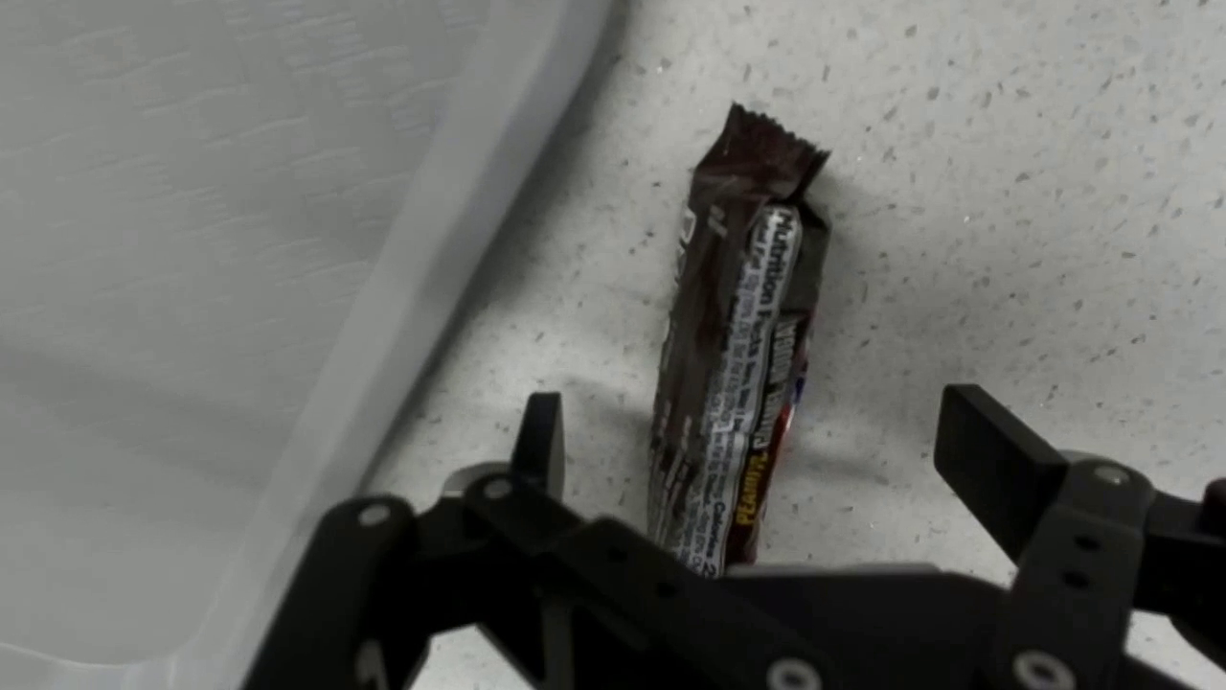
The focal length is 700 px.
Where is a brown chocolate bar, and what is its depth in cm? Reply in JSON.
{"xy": [755, 236], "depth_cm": 13.5}
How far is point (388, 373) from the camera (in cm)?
15.6
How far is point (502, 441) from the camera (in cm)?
18.9
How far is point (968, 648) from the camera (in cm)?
8.1
